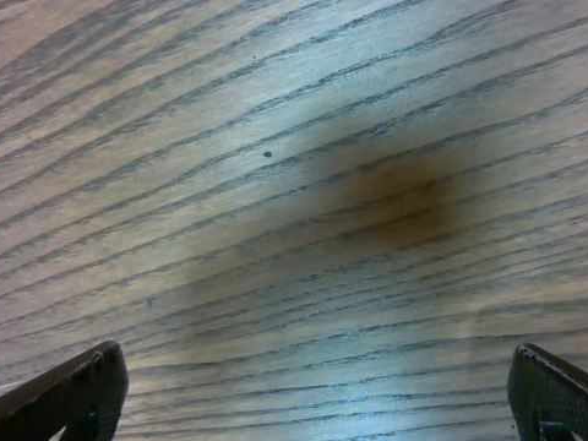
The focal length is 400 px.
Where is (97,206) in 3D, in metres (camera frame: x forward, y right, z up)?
(0.136, -0.065, 0.005)

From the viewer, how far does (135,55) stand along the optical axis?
4.87 inches

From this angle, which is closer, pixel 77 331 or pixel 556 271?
pixel 556 271

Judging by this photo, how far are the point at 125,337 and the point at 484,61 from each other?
0.479 feet

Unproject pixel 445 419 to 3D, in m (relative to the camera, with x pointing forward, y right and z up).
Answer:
(0.130, 0.051, -0.066)

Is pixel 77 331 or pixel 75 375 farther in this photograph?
pixel 77 331

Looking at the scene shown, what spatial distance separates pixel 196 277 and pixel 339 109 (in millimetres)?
71

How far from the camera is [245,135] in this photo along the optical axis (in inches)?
4.83

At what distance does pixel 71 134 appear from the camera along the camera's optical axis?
0.132 meters

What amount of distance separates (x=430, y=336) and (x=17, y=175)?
14.7cm

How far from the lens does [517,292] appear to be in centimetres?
11.7

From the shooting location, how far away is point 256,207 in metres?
0.126

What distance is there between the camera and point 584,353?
117 millimetres

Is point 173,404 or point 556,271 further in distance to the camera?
point 173,404

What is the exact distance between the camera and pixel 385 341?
0.128 metres

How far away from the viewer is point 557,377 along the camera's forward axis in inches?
2.90

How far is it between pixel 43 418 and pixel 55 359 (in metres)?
0.094
